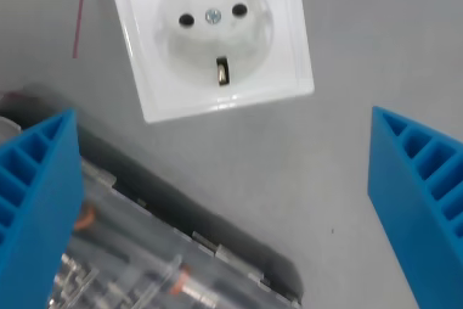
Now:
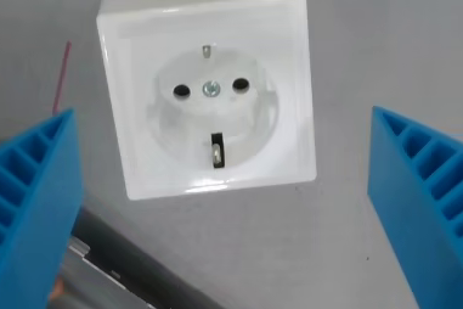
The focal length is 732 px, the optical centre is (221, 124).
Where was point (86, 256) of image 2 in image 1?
[114, 186]
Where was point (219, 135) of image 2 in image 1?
[223, 58]
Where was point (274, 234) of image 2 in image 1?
[284, 158]
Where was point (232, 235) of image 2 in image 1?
[246, 161]
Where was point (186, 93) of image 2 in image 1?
[191, 21]
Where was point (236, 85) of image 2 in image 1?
[235, 11]
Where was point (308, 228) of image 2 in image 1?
[315, 150]
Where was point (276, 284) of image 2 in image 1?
[290, 205]
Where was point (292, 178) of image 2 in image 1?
[292, 92]
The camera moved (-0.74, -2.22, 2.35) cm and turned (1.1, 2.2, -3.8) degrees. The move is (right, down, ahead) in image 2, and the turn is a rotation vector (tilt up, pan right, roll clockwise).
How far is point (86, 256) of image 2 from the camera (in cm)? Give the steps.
Match in image 1: (114, 186)
Lens distortion: small
Without the rotation = (114, 186) rotated by (-1.1, -2.2, 3.8) degrees = (81, 192)
Shift in y = 192 - 256 = -64 px
Pixels from centre = 192 - 124 = 68 px
Depth = (focal length * move down - pixels from centre * move ahead) / shift = (732 * (-2.22) - 68 * 2.35) / (-64) = (-1625.04 - 159.8) / (-64) = -1784.84 / (-64) = 27.9 cm
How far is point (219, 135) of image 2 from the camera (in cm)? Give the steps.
Match in image 1: (223, 58)
Lens distortion: small
Without the rotation = (223, 58) rotated by (-1.1, -2.2, 3.8) degrees = (199, 71)
Shift in y = 71 - 135 = -64 px
Pixels from centre = 71 - 124 = -53 px
Depth = (focal length * move down - pixels from centre * move ahead) / shift = (732 * (-2.22) - (-53) * 2.35) / (-64) = (-1625.04 - (-124.55)) / (-64) = -1500.49 / (-64) = 23.4 cm
